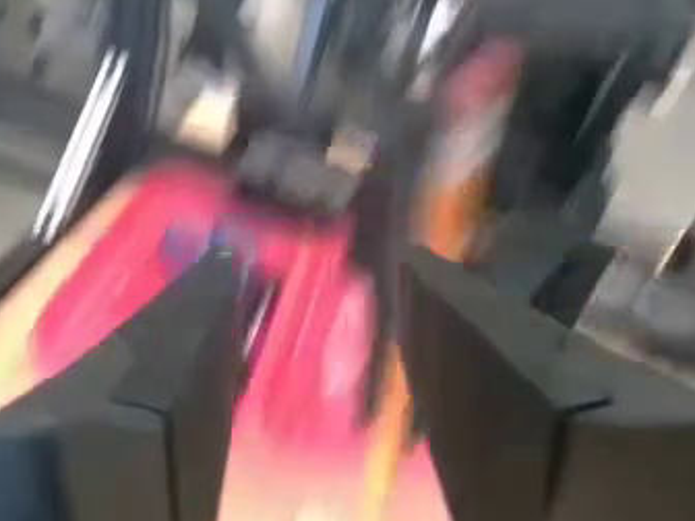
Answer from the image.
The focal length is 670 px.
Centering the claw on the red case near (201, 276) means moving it 1.9 centimetres to the left and 1.0 centimetres up.
